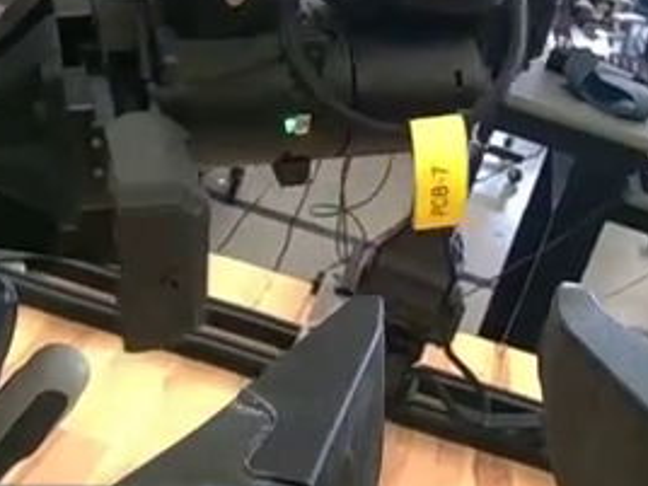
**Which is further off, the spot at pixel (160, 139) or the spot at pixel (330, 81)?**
The spot at pixel (330, 81)

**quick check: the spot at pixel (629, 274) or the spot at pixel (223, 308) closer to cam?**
The spot at pixel (223, 308)

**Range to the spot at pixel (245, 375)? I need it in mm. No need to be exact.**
700 millimetres

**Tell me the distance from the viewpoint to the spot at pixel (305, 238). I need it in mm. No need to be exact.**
2534 millimetres

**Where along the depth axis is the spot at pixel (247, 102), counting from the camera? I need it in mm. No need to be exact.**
237 millimetres

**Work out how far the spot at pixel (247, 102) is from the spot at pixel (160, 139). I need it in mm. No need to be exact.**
52 millimetres

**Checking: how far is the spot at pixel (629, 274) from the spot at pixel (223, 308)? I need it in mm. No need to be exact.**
2551 millimetres

